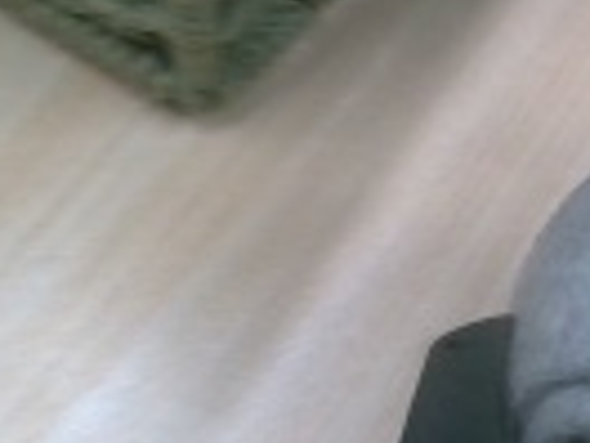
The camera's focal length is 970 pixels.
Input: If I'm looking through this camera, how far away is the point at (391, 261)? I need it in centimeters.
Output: 15.7 cm
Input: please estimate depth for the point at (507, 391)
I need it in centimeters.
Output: 8.7 cm
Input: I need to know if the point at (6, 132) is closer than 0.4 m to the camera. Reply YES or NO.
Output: YES
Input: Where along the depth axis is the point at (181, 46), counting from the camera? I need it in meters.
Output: 0.150 m
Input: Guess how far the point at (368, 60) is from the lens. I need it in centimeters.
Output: 17.7 cm
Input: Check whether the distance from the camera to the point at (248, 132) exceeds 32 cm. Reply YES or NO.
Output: NO
